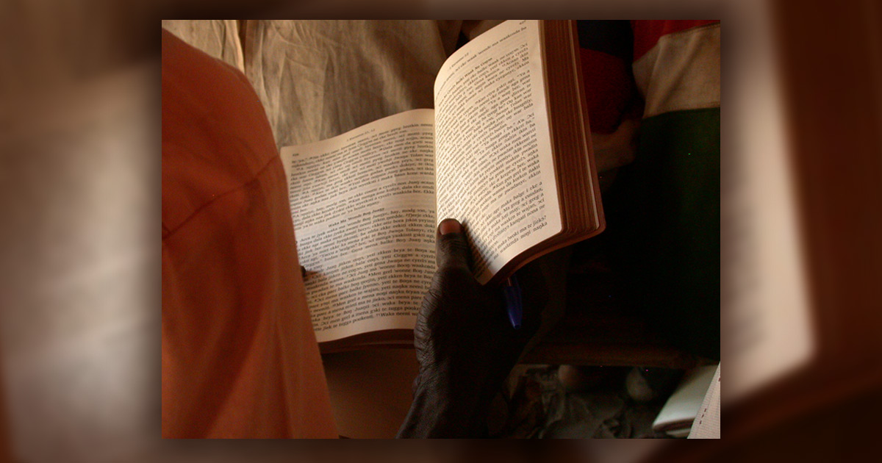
### Work out how long the book page at (x=497, y=145) is.
189 millimeters

### Work out how long the open book at (x=440, y=176) is.
271 millimeters

